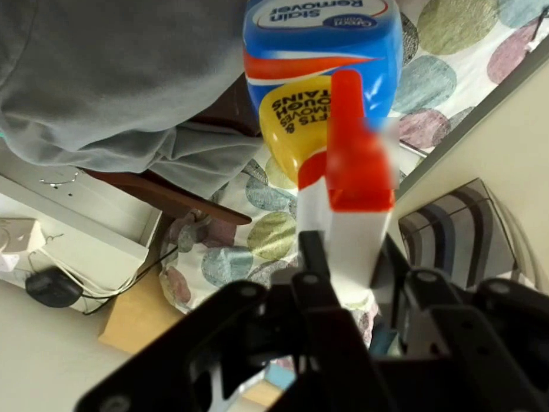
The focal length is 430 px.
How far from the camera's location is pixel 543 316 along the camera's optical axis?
108 mm

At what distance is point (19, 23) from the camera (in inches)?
15.05

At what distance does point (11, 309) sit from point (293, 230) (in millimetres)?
773

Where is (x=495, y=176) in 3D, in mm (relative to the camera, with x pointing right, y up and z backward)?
(259, 34, -512)

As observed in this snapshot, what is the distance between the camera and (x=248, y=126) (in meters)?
0.58

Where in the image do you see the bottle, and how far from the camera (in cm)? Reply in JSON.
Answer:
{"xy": [323, 58], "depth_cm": 21.6}

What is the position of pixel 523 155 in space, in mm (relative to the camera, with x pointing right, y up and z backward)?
(278, 57, -486)

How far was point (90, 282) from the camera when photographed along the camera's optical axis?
43.56 inches

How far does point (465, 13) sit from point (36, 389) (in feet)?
4.24

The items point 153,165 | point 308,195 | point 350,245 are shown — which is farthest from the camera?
point 153,165

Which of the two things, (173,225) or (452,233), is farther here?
(173,225)

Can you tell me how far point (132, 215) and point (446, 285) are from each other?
103.5 centimetres

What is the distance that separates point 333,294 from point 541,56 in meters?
0.41

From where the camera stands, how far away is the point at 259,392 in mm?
1339

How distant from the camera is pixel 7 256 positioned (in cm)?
99.1

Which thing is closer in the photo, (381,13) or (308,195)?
(308,195)

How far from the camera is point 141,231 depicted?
107.0cm

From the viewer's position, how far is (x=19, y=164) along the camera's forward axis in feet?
3.08
